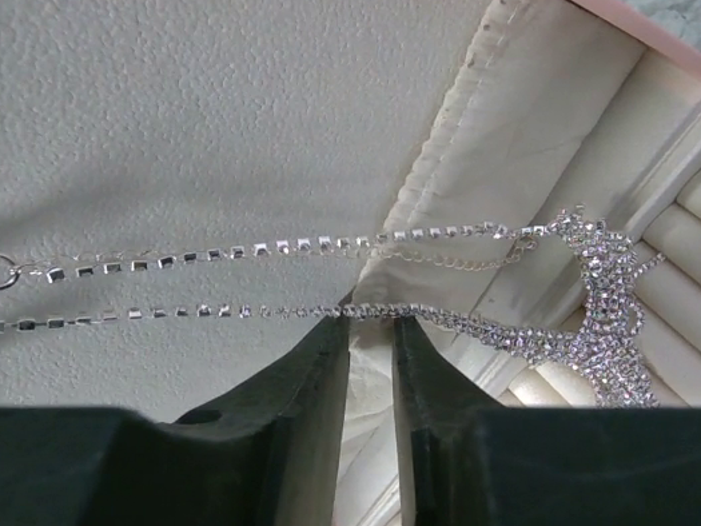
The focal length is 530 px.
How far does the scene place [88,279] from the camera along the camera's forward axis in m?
0.12

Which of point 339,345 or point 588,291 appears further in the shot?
point 588,291

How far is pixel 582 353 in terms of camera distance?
0.15 metres

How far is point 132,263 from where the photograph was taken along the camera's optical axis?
0.371 ft

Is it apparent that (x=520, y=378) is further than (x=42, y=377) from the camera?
Yes

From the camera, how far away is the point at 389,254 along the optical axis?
5.53 inches

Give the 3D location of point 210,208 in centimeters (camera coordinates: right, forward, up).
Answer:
(-3.0, 11.7, 1.2)

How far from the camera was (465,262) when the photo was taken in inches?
5.89

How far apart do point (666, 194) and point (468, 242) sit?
53mm

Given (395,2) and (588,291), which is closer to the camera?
(395,2)

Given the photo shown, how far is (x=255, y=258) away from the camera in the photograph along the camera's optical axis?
0.13 metres

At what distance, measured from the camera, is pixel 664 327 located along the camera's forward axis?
13.3cm

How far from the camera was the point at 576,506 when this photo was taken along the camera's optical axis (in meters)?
0.03

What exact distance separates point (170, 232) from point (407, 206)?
0.06 meters

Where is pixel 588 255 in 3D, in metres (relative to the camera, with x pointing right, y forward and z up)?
(0.066, 0.142, 0.002)

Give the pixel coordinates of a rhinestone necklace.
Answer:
(609, 299)

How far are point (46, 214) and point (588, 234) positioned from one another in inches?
5.11

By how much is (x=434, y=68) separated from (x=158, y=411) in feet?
0.36
